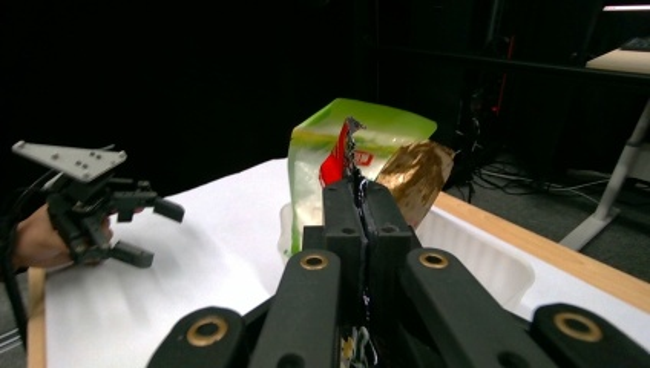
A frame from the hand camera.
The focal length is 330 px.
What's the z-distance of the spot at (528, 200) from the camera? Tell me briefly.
It's roughly 166.2 centimeters from the lens.
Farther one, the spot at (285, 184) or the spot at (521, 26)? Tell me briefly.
That would be the spot at (521, 26).
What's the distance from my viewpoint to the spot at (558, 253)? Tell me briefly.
It's 44.2 centimeters away.
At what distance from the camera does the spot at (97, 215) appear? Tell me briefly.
38.9 centimeters or so.
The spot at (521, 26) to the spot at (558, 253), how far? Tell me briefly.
I'd say 173.2 centimeters.
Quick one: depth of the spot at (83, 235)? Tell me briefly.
Roughly 36.5 centimeters.
